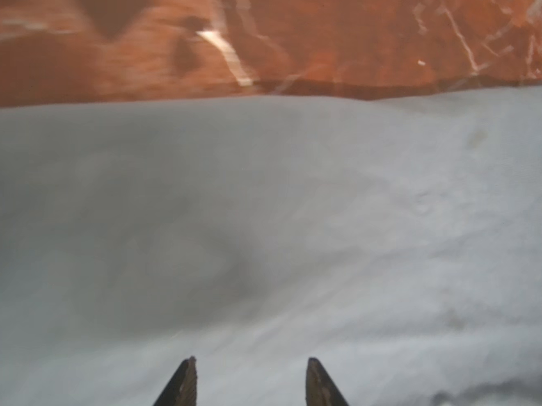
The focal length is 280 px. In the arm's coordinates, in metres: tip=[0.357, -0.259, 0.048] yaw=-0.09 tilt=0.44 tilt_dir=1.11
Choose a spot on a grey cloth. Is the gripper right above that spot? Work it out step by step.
Grey cloth: pixel (417, 241)
Where the gripper would land: (235, 330)
Offset right in the picture: about 0.092 m
Offset up in the picture: about 0.037 m
Picture right, in the arm's axes = (cos(yaw), sin(yaw)) = (cos(-0.09), sin(-0.09)) = (0.996, -0.090)
Picture up, in the arm's axes = (-sin(yaw), cos(yaw)) = (0.090, 0.996)
Move = offset right * picture right + offset up * picture up = 0.092 * (0.996, -0.090) + 0.037 * (0.090, 0.996) = (0.095, 0.029) m
Goal = tip + move = (0.357, -0.259) + (0.095, 0.029) = (0.452, -0.230) m
Distance to move = sqrt(0.095^2 + 0.029^2) = 0.099 m
Lined up (within 0.02 m)? 0.099 >= 0.02, so no
